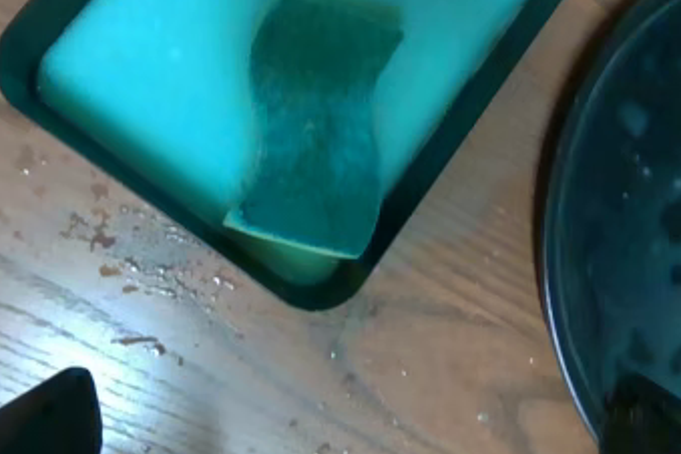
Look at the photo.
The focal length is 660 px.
remaining stroke from the fingertips to the sponge at (328, 41): 23.0 cm
lateral move to align with the sponge at (328, 41): left 1.1 cm
